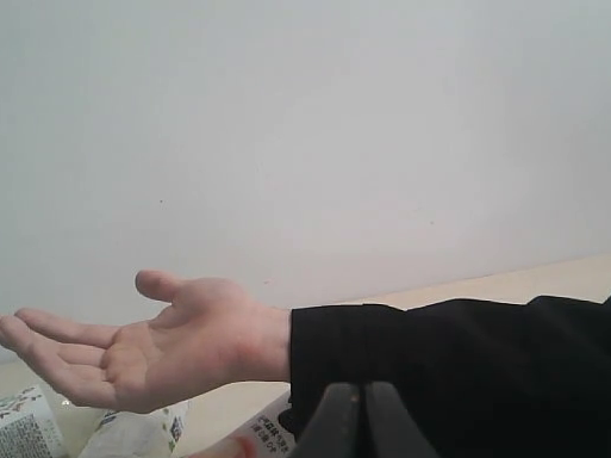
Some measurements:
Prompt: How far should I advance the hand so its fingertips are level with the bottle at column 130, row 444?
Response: 23.9 cm.

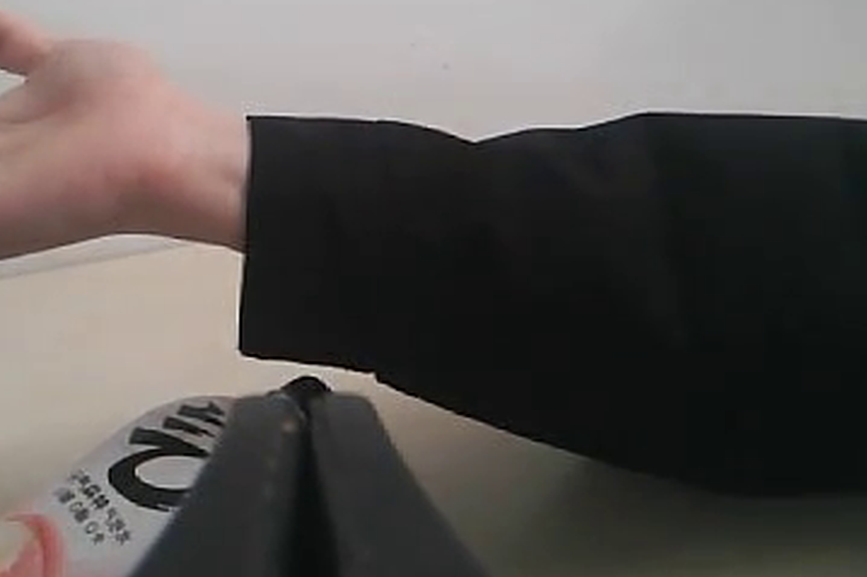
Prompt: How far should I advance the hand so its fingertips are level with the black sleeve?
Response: 19.6 cm.

